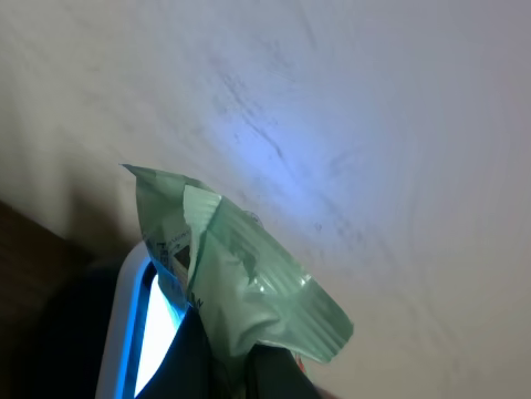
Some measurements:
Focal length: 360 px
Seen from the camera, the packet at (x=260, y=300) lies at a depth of 7.7 cm.
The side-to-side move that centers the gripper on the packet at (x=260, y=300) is 0.9 cm right.
